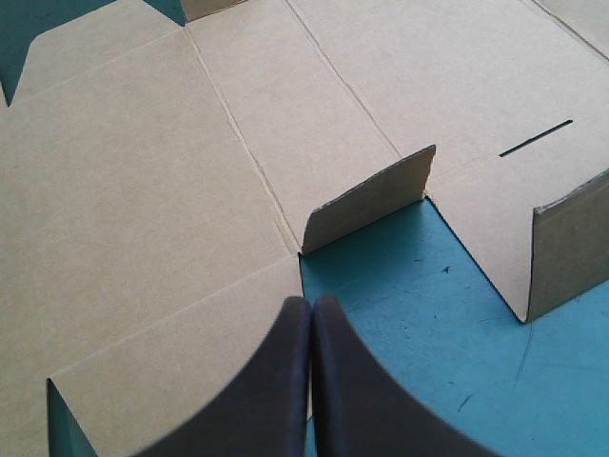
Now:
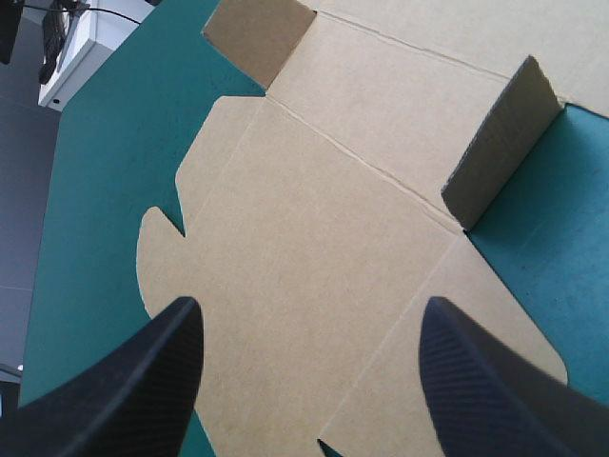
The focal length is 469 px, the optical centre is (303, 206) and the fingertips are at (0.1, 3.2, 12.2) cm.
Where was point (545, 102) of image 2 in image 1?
[417, 186]
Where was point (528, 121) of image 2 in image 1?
[398, 193]
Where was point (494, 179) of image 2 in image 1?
[348, 224]
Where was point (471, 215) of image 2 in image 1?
[313, 244]
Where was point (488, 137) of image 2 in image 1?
[369, 189]
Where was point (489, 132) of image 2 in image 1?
[372, 185]
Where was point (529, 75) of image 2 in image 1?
[423, 159]
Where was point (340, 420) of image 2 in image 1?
[84, 369]
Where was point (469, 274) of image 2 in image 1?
[283, 291]
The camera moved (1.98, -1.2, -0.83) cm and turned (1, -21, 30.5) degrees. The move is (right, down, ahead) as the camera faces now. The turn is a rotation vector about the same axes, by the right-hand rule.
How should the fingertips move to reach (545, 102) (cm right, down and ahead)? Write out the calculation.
Same point in image 1: (417, 186)
Lens distortion: small
With the camera's turn undone = (417, 186) rotated by (-1, 21, -30.5) degrees = (587, 77)
Shift in x = 587 - 545 = 42 px
Pixels from centre = 587 - 303 = 284 px
Depth = (focal length × move right - pixels from centre × move ahead) / shift = (469 × 1.98 - 284 × (-0.83)) / 42 = (928.62 - (-235.72)) / 42 = 1164.34 / 42 = 27.7 cm
Right of the camera = (x - centre x) × depth / focal length = (545 - 303) × 27.7 / 469 = 14.3 cm
Down from the camera = (y - centre y) × depth / focal length = (102 - 206) × 27.7 / 469 = -6.1 cm
Offset = (right, down, depth) - fingertips = (14.3, -6.1, 27.7) - (0.1, 3.2, 12.2) = (14.2, -9.3, 15.5) cm
If I closed now, would that point be between the fingertips? no
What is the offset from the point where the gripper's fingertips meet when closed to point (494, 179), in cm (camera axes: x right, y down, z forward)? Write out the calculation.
Same point in image 1: (348, 224)
Lens distortion: small
With the camera's turn undone = (348, 224) rotated by (-1, 21, -30.5) degrees = (533, 158)
Shift in x = 533 - 494 = 39 px
Pixels from centre = 533 - 303 = 230 px
Depth = (focal length × move right - pixels from centre × move ahead) / shift = (469 × 1.98 - 230 × (-0.83)) / 39 = (928.62 - (-190.9)) / 39 = 1119.52 / 39 = 28.7 cm
Right of the camera = (x - centre x) × depth / focal length = (494 - 303) × 28.7 / 469 = 11.7 cm
Down from the camera = (y - centre y) × depth / focal length = (179 - 206) × 28.7 / 469 = -1.7 cm
Offset = (right, down, depth) - fingertips = (11.7, -1.7, 28.7) - (0.1, 3.2, 12.2) = (11.6, -4.9, 16.5) cm
If I closed now, would that point be between the fingertips? no
